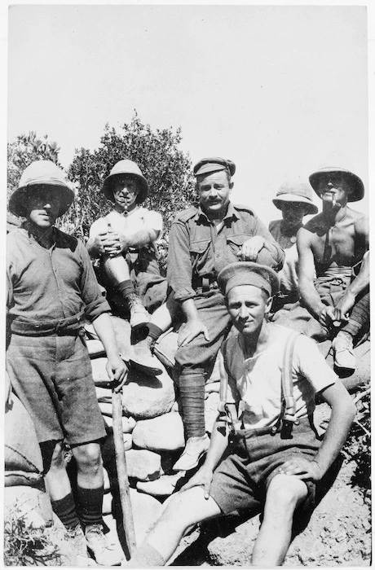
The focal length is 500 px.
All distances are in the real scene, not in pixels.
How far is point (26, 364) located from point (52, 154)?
320cm

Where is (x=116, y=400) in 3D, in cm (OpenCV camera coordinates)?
(-53, 87, 379)

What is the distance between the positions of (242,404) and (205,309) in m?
0.92

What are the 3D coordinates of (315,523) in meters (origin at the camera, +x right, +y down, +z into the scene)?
(0.84, 1.57, 3.29)

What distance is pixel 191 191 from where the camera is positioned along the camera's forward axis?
10227 mm

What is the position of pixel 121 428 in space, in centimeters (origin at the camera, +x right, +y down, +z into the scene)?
(-49, 107, 373)

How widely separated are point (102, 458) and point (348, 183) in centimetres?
298

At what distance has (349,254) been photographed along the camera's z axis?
416 cm

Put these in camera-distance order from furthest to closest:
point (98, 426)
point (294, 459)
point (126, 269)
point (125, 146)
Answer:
point (125, 146)
point (126, 269)
point (98, 426)
point (294, 459)

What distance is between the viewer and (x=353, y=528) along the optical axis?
10.9 feet

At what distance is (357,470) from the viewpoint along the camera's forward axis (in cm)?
340

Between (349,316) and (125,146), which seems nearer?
(349,316)

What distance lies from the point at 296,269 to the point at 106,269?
5.49ft

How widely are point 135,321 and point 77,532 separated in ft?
5.24

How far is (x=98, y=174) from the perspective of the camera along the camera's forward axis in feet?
28.0

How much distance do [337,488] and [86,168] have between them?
253 inches

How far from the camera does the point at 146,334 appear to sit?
412cm

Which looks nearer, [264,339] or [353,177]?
[264,339]

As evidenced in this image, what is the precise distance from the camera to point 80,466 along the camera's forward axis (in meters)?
3.61

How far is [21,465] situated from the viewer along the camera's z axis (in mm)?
3387

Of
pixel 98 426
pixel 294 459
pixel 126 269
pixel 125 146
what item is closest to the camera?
pixel 294 459

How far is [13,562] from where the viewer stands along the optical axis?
3.29m

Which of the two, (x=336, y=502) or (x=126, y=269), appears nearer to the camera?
(x=336, y=502)
